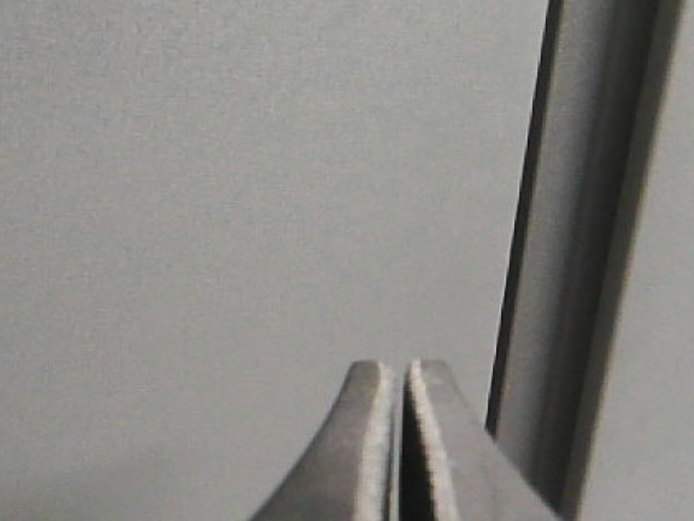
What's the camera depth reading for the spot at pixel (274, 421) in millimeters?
215 millimetres
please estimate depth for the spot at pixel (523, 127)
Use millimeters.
216 millimetres
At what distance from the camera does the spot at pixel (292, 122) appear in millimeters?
190 millimetres
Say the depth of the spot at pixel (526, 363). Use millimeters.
253 millimetres
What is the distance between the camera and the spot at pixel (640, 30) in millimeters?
221 millimetres
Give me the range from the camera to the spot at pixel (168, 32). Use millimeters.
170 millimetres
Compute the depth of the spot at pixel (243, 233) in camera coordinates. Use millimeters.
194 millimetres
